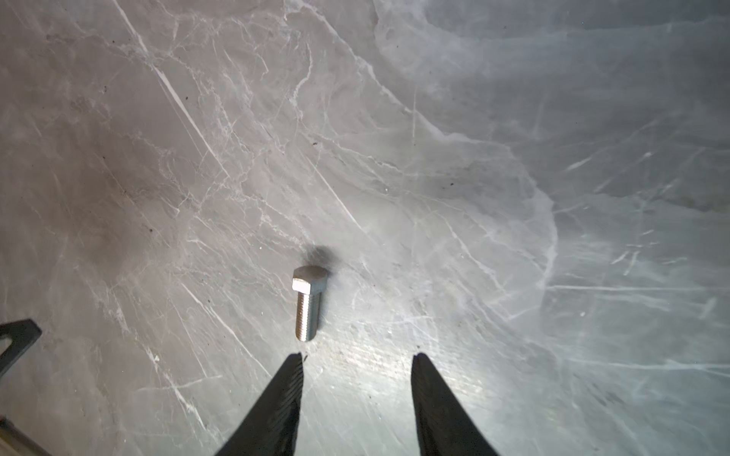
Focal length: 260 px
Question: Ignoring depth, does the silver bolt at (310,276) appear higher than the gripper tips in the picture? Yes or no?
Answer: Yes.

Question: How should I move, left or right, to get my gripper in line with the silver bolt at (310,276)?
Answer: Left.

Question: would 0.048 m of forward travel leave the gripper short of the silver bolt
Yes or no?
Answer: Yes.

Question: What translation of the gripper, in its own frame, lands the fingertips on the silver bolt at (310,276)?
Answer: Left by 0.030 m; down by 0.023 m; forward by 0.080 m.

